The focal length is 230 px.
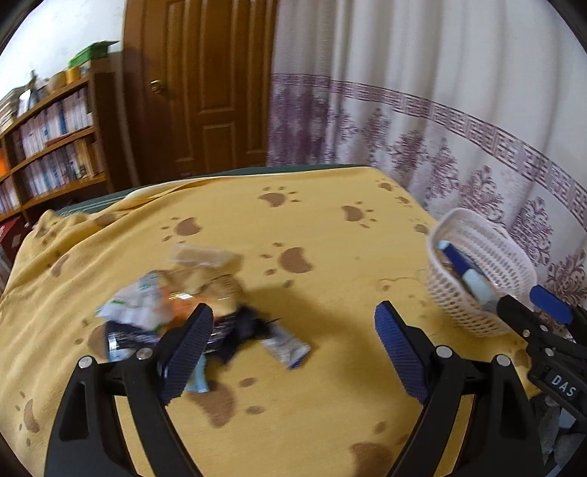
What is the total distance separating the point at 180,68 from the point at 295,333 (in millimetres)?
1271

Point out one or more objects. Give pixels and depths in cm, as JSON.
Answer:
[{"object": "blanket", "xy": [334, 388], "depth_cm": 17.1}]

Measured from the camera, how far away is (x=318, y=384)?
17.3cm

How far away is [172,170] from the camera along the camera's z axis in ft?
3.859

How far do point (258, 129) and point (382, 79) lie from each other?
81.5cm

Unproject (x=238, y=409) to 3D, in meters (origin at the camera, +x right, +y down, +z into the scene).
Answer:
(-0.046, 0.142, 0.151)

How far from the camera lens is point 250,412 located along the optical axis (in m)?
0.150

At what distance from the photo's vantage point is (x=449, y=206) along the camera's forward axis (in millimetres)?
404

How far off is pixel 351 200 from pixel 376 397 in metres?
0.316

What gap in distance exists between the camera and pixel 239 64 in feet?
3.011

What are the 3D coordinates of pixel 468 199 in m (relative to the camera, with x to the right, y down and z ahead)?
(0.305, -0.069, 0.319)

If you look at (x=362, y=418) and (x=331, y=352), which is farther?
(x=331, y=352)

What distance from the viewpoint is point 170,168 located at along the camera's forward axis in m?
1.168

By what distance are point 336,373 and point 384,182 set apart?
0.401 meters

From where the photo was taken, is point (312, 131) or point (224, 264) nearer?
point (224, 264)

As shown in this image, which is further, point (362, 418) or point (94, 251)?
point (94, 251)

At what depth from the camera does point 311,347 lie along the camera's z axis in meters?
0.202

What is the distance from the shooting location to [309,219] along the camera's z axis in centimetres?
34.9
